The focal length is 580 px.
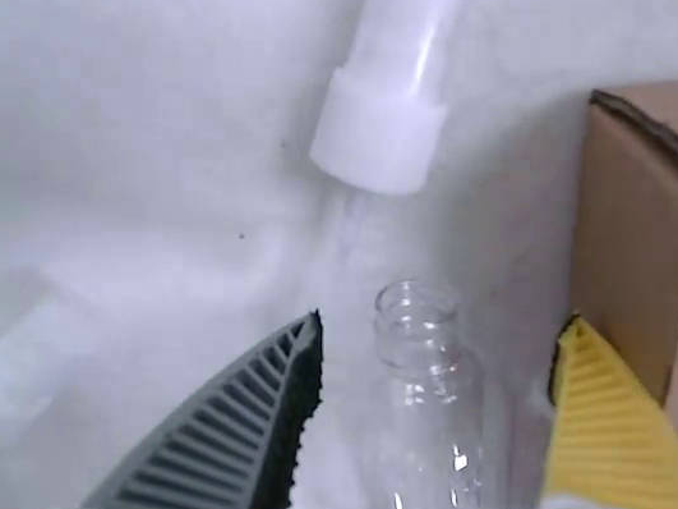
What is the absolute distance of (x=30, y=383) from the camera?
144 mm

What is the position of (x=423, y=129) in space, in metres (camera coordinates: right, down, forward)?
(0.015, -0.022, 0.102)

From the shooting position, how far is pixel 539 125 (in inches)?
4.67

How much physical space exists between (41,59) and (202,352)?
0.078 metres

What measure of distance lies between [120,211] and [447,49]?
0.080 metres

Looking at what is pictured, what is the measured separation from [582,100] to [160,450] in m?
0.102

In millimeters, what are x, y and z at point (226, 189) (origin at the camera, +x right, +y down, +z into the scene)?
(-25, -14, 130)

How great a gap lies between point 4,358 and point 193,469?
3.09 inches

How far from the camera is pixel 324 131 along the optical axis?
10.4cm

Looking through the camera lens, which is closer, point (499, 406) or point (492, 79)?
point (492, 79)

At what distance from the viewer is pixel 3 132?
125 mm

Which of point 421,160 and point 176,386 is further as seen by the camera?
point 176,386

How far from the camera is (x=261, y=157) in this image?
125 millimetres

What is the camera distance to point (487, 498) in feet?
0.597

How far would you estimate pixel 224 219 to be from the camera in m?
0.134

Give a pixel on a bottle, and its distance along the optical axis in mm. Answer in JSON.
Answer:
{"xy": [424, 368], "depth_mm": 155}

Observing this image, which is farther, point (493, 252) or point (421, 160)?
point (493, 252)

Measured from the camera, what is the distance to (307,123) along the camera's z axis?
0.121 meters
